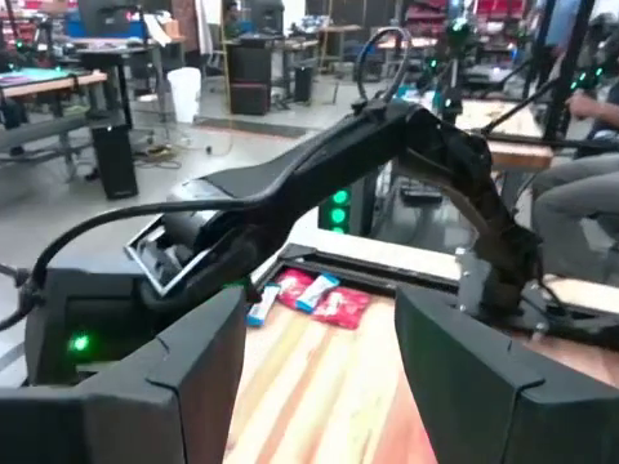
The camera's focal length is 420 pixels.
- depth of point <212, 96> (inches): 223.5
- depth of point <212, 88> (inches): 224.2
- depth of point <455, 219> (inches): 100.5
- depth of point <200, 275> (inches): 9.9
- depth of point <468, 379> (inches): 2.9
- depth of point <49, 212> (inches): 116.5
